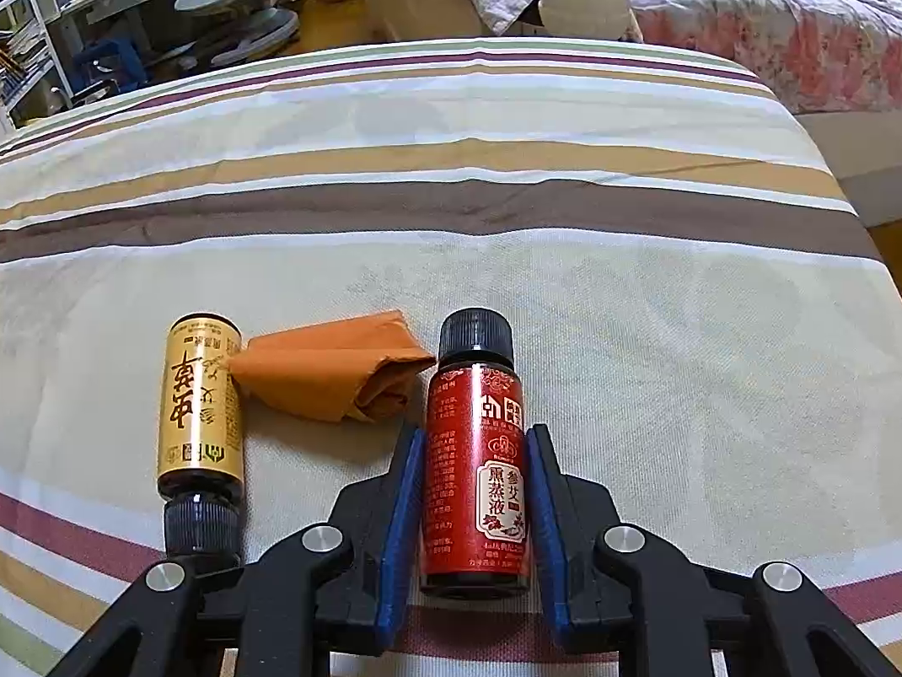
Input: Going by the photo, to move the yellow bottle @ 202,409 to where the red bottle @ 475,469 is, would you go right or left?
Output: right
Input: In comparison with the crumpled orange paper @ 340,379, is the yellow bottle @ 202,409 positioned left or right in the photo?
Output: left
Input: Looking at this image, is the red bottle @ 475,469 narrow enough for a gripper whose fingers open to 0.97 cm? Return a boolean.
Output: False
